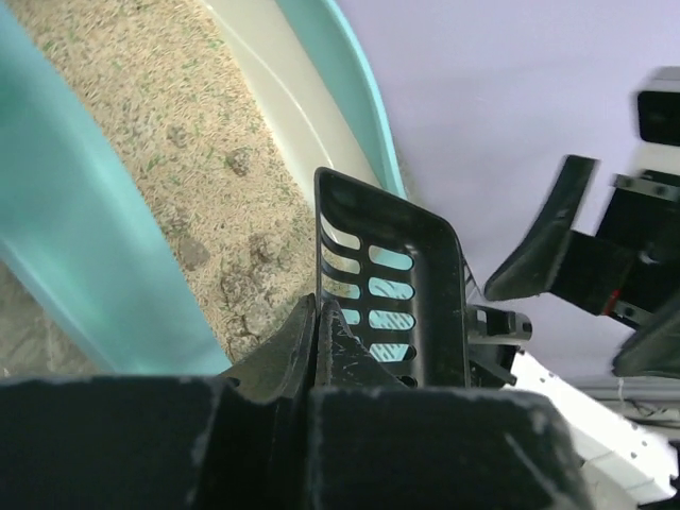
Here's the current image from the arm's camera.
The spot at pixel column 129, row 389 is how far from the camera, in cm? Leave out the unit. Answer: 3.4
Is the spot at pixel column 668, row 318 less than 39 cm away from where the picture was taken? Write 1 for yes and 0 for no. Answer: 1
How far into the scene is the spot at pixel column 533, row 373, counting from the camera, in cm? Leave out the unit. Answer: 46.3
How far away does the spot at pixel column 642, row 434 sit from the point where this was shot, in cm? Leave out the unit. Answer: 44.6
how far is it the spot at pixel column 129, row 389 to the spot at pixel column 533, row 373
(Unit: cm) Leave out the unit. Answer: 50.4
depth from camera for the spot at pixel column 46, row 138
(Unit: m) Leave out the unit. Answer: 0.192
